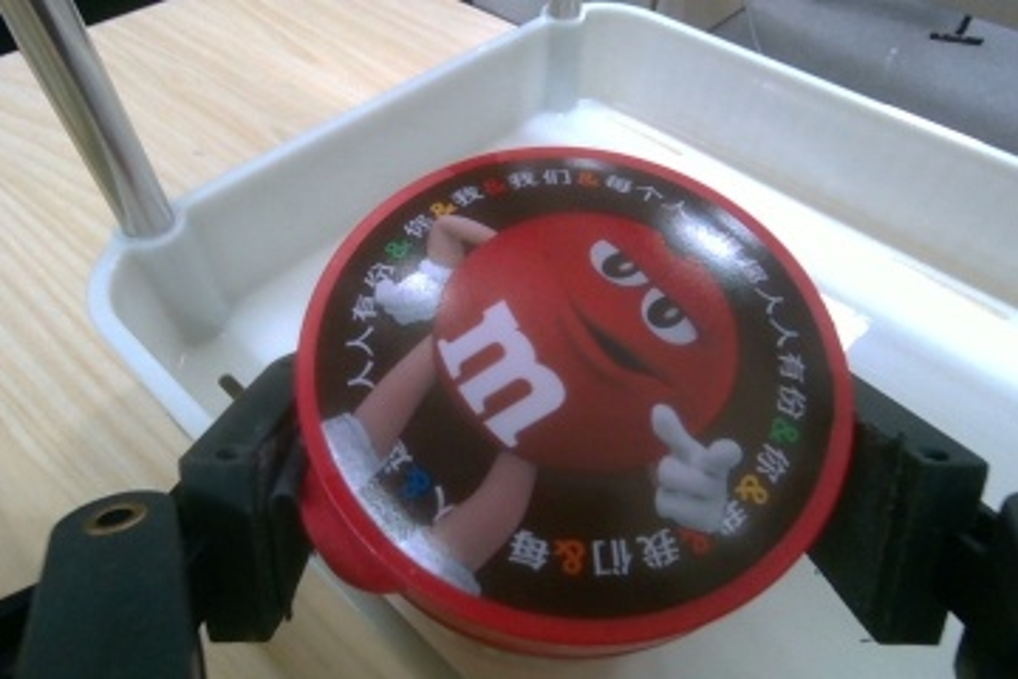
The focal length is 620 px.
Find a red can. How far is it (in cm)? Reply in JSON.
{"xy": [569, 394], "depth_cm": 7.2}
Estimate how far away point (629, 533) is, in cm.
6.5
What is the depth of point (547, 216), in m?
0.09
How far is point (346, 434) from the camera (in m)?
0.07
